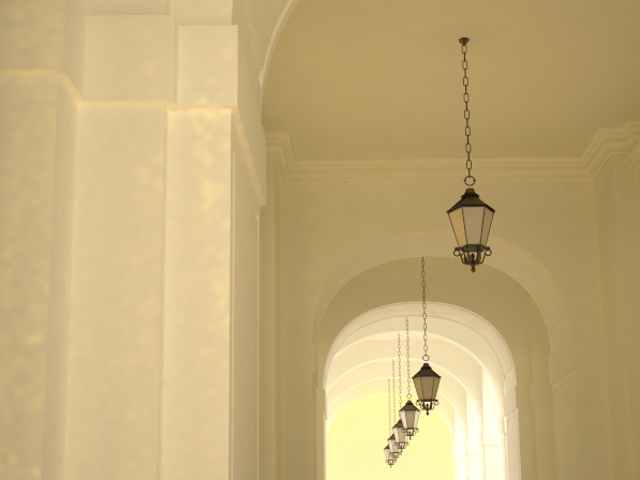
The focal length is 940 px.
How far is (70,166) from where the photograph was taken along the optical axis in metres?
4.40

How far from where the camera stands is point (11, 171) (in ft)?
13.7

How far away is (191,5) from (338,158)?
860cm

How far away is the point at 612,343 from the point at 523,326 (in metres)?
5.08

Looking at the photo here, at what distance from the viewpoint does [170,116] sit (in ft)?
15.2

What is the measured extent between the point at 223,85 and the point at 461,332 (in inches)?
736

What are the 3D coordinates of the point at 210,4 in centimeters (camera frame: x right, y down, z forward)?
(-53, -114, 481)

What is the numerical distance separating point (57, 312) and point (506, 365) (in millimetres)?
14777

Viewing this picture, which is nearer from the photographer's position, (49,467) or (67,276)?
(49,467)

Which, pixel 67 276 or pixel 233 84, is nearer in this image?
pixel 67 276

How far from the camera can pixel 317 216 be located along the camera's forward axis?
44.0 feet

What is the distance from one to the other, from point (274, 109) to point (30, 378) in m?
8.28

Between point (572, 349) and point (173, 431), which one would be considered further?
point (572, 349)

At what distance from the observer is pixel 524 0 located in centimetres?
945

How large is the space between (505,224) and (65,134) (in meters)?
9.70

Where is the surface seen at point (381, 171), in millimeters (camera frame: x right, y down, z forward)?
(872, -950, 13485)

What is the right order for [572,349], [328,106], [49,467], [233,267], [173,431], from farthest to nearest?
[572,349] > [328,106] > [233,267] > [173,431] > [49,467]

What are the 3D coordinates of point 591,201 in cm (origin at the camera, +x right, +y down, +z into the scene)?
(387, -54, 1335)

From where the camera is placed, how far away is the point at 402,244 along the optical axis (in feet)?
45.7

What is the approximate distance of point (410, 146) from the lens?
42.5ft

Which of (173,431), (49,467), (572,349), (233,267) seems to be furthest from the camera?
(572,349)

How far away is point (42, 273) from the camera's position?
402cm

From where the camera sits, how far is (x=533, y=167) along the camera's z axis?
13396mm
